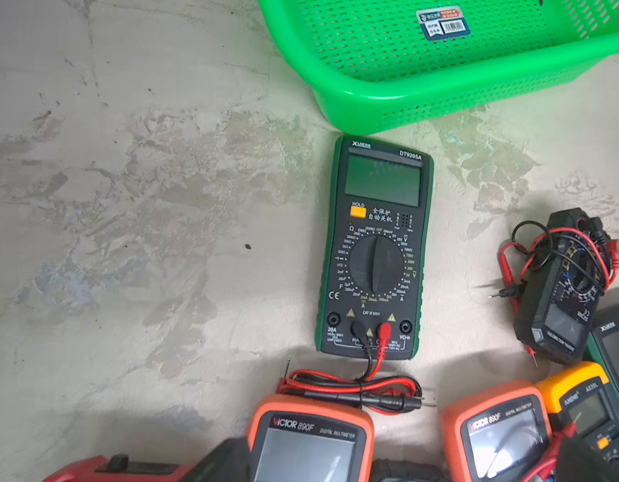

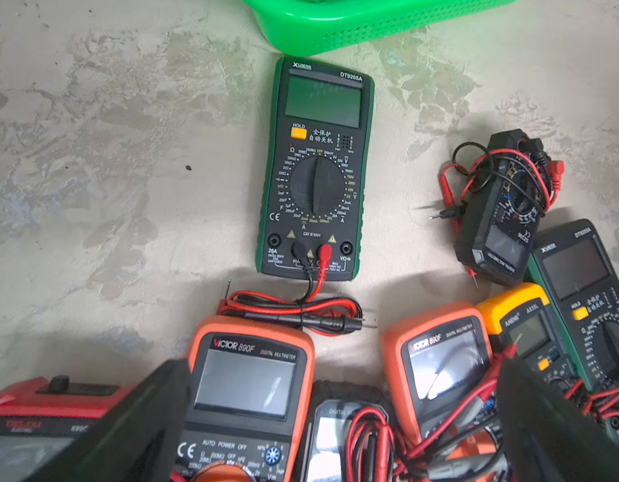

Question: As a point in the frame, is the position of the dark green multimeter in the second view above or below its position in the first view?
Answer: Above.

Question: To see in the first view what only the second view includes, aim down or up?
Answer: Down.

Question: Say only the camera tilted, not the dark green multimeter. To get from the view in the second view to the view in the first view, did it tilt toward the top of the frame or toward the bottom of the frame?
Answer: Toward the top of the frame.

